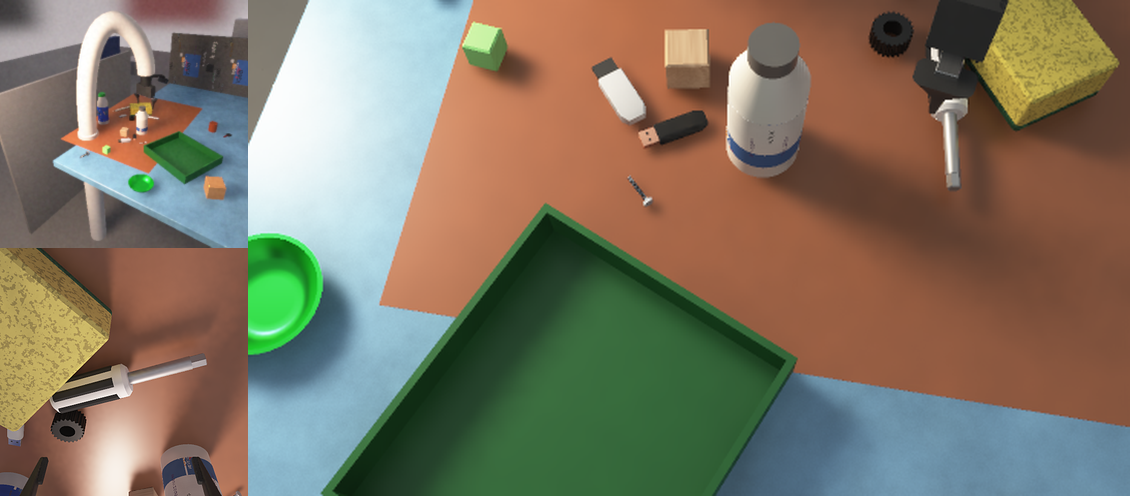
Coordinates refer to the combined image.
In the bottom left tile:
Guess how far the sponge seen at (21,334) is from the lens.
about 13.0 centimeters

At what distance from the camera does the screwdriver seen at (114,383) appear?
about 16.9 centimeters

Depth reading at the spot at pixel (66,262)?
about 14.7 centimeters

Which has more distance from the camera: the spot at pixel (192,493) or the spot at pixel (124,374)?
the spot at pixel (192,493)

How far off is the spot at pixel (101,276) from whoever took this picture?
about 15.1 centimeters

How much farther from the viewer is the USB stick seen at (15,436) than the spot at pixel (244,337)?
about 4.8 centimeters

